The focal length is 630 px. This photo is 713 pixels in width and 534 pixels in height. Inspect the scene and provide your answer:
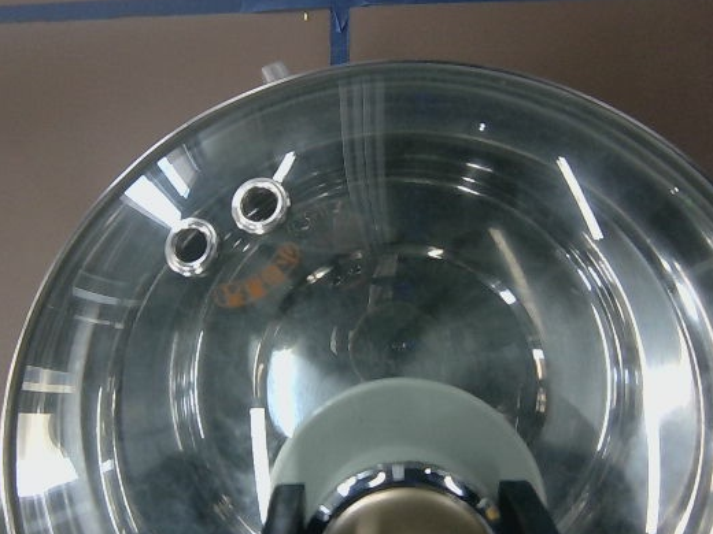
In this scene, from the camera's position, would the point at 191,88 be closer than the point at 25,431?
No

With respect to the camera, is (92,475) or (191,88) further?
(191,88)

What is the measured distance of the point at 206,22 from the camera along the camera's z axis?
1.088ft

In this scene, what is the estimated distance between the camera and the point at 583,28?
12.55 inches

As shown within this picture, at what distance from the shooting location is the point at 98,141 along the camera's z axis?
13.33 inches

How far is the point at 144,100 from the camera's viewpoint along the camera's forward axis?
33.6 centimetres

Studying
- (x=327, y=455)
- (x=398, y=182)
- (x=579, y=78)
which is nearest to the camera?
(x=327, y=455)

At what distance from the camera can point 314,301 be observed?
10.27 inches

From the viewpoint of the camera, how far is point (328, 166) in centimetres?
22.4

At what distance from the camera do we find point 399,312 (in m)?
0.27

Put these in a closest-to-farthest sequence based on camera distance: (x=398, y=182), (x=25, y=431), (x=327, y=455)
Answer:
1. (x=327, y=455)
2. (x=25, y=431)
3. (x=398, y=182)

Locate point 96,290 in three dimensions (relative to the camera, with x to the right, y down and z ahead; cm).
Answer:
(-8.3, 0.8, 20.3)

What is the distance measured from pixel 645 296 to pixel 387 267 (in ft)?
0.33

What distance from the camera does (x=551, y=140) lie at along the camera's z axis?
0.658 ft

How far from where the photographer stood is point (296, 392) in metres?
0.26

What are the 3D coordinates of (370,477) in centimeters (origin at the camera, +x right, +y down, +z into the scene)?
(0.3, 4.6, 13.6)

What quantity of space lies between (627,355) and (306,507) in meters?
0.14

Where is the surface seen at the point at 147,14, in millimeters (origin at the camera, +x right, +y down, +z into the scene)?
(-109, -132, 333)

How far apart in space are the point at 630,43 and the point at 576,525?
23.1 cm

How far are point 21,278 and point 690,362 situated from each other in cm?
32.5

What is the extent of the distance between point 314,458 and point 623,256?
0.13 metres

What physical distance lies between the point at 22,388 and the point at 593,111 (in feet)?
0.62

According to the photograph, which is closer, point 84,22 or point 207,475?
point 207,475
